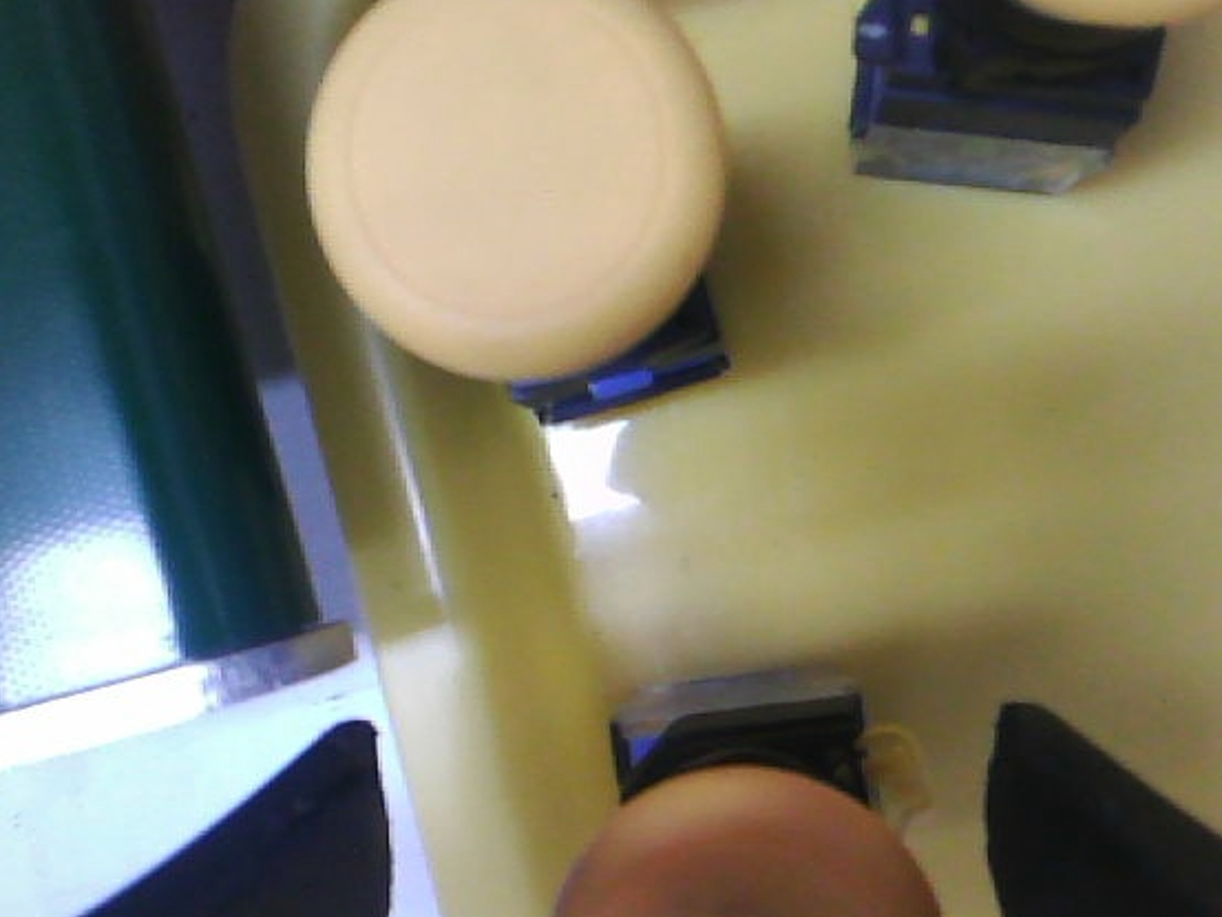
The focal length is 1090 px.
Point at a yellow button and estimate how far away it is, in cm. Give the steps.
Position in the image: (515, 151)
Opposite edges: (308, 187), (723, 187)
Apparent size = 723 − 308 = 415 px
Real size ≈ 3.8 cm
Depth = focal length × real size / apparent size = 1090 × 3.8 / 415 = 10.0 cm
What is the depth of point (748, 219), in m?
0.17
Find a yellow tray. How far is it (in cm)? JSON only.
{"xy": [1050, 449], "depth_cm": 17.3}
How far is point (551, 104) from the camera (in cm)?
9.7
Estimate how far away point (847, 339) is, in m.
0.17
